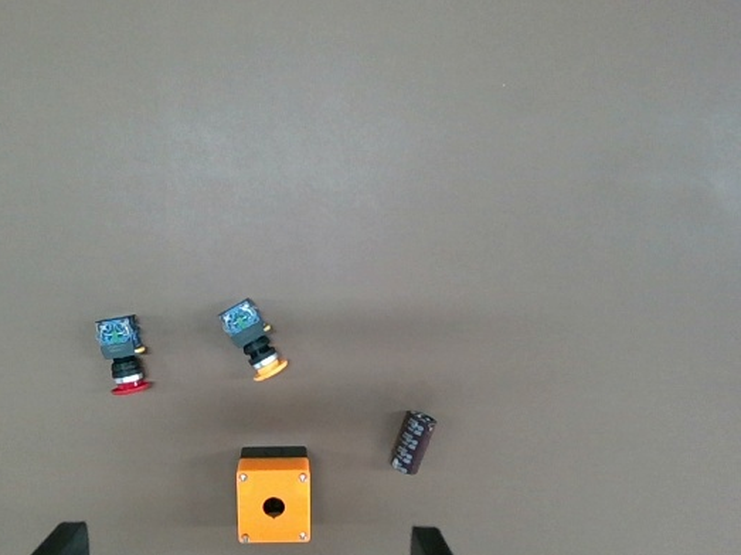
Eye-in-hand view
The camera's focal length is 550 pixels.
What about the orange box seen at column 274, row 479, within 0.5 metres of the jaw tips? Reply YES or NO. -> YES
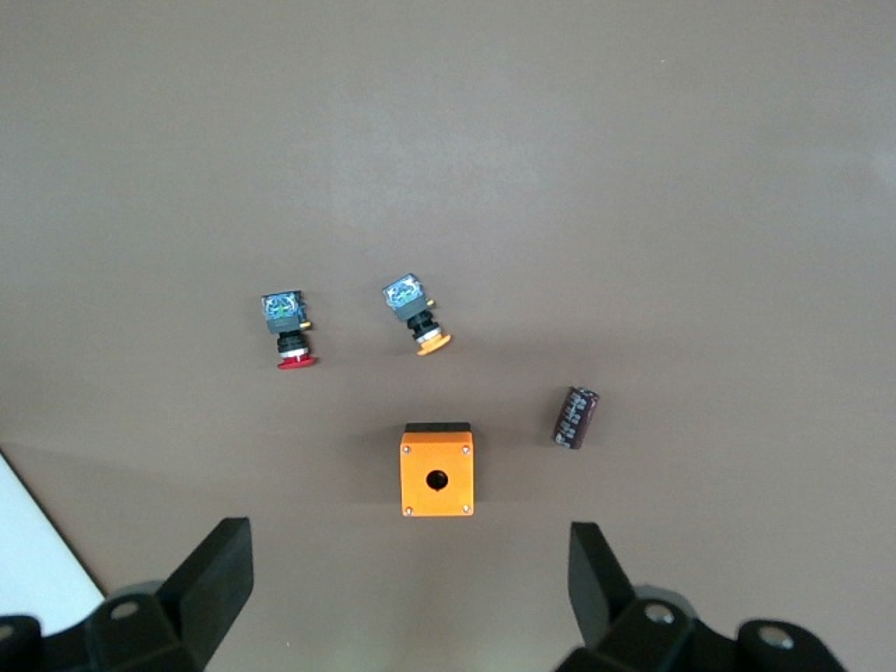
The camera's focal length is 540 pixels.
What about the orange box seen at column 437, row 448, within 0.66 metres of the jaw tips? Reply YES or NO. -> YES
